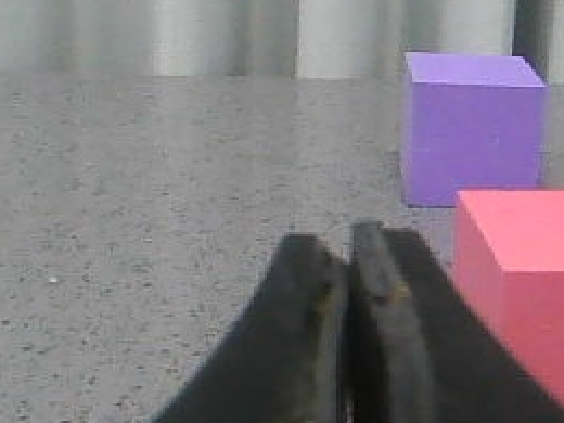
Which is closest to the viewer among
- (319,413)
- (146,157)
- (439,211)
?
(319,413)

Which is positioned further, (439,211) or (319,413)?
(439,211)

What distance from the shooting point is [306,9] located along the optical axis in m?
0.707

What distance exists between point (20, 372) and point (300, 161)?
230mm

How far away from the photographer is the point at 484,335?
96 millimetres

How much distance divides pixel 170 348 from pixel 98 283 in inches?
2.32

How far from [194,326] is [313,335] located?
29.3 centimetres

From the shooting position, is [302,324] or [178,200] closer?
[302,324]

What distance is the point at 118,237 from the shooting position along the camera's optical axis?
46.1 centimetres

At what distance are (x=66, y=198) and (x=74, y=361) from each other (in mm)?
149

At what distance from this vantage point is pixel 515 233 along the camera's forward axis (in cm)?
31.0

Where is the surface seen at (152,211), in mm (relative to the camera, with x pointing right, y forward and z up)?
(-58, 488, 0)

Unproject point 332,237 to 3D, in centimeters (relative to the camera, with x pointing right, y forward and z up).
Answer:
(2.2, 46.0, -1.1)

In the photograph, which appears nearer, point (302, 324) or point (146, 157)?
point (302, 324)

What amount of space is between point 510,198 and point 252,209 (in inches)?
7.03

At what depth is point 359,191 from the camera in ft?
1.688

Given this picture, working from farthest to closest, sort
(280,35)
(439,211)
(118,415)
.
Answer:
(280,35)
(439,211)
(118,415)

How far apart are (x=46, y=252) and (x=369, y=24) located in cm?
34.8

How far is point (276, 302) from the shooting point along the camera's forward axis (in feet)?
0.342

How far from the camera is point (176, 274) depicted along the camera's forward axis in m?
0.428

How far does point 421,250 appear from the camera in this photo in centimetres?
11.7

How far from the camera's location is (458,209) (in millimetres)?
339

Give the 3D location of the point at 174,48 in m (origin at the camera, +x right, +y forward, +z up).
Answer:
(-0.073, 0.712, 0.109)
